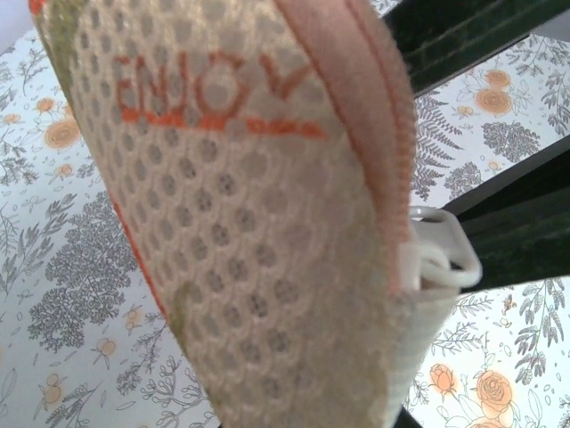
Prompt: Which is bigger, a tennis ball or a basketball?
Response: A basketball

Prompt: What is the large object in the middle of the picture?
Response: It is a pale mesh fabric item, which looks like a bag, with pinkish edging.

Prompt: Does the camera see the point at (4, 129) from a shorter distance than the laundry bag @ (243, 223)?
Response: no

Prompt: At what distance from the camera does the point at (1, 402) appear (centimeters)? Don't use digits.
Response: thirty centimetres

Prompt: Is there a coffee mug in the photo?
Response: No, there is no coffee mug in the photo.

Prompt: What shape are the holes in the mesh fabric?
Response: The holes in the mesh are roundish.

